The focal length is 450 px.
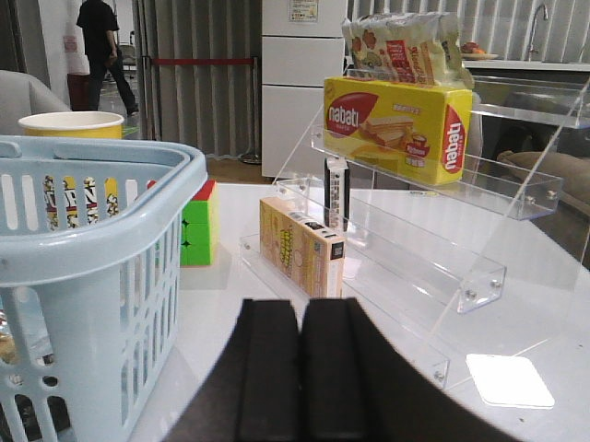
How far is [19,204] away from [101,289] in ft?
0.786

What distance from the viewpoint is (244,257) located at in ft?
1.994

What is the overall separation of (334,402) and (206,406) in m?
0.022

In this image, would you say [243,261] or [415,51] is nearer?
[415,51]

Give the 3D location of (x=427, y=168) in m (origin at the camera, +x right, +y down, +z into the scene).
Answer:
(0.133, -0.042, 0.449)

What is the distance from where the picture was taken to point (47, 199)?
420 mm

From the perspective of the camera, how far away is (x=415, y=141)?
0.454m

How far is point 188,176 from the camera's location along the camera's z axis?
1.061 ft

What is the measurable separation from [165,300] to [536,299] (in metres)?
0.422

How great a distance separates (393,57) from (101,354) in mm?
416

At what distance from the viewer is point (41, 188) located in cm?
41.7

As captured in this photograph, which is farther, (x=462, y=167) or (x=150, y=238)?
(x=462, y=167)

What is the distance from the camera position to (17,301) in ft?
0.741

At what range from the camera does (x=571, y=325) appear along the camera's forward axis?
0.487 m

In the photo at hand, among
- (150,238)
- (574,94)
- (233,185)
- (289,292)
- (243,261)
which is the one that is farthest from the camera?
(233,185)

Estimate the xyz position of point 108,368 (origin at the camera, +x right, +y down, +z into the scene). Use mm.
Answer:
(-109, 94, 271)

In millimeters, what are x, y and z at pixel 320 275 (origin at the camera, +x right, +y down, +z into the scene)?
(30, 69, 478)

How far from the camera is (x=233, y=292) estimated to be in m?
0.528

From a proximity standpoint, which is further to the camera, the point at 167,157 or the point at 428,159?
the point at 428,159

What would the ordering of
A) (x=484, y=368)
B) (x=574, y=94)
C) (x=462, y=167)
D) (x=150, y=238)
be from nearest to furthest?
(x=150, y=238)
(x=574, y=94)
(x=484, y=368)
(x=462, y=167)

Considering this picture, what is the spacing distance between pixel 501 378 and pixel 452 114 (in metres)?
0.241

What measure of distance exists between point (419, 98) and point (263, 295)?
0.273 meters

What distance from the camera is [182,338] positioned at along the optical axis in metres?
0.445
